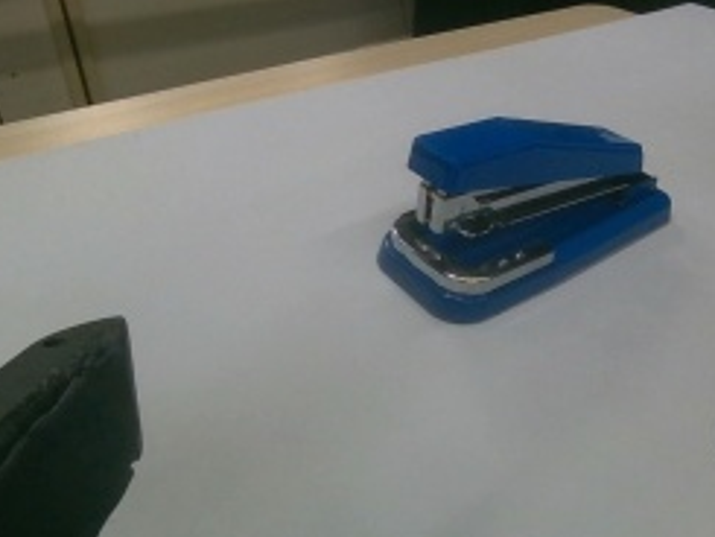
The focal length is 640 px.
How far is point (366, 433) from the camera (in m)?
0.195
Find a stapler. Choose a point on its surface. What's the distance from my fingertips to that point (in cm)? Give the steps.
Where the fingertips would meet: at (419, 343), depth ≈ 11.4 cm
Stapler: at (538, 196), depth ≈ 25.2 cm
Forward = object depth - fingertip depth = 25.2 - 11.4 = 13.8 cm
Right of the fingertips ≈ 5.9 cm
Down from the fingertips ≈ -4.9 cm
Distance = sqrt(forward^2 + right^2 + down^2) = sqrt(13.8^2 + 5.9^2 + (-4.9)^2) = 15.8 cm
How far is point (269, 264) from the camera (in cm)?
25.9
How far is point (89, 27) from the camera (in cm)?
129.5
